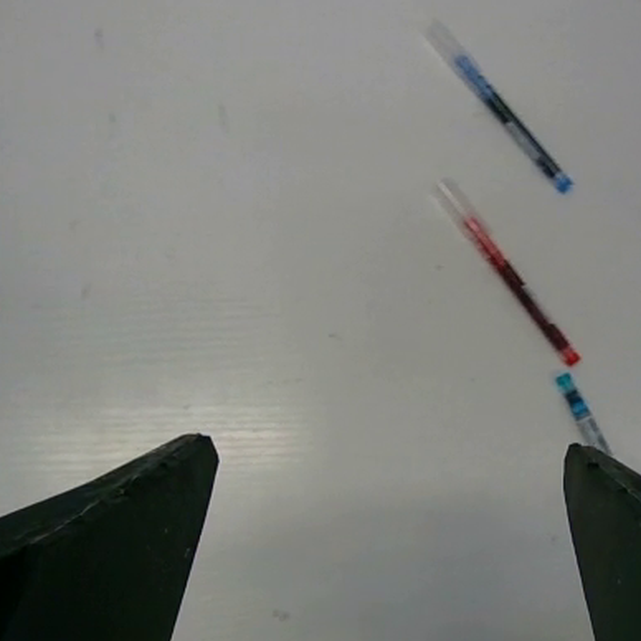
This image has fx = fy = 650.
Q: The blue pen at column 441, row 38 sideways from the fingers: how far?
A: right by 2.3 cm
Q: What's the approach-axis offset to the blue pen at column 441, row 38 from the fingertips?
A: 36.5 cm
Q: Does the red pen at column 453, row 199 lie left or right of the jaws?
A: right
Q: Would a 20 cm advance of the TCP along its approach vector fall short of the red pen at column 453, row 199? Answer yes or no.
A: yes
